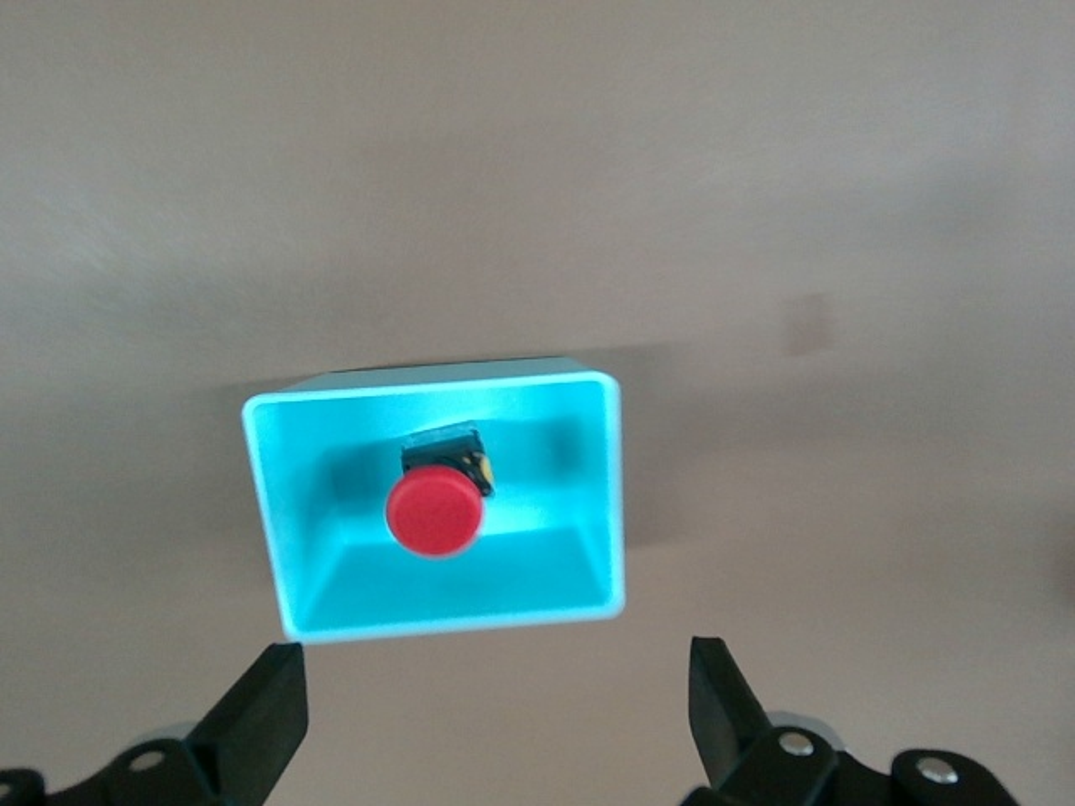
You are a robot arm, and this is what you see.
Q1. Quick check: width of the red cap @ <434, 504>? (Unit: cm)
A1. 3.7 cm

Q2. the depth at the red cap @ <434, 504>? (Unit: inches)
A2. 10.0 in

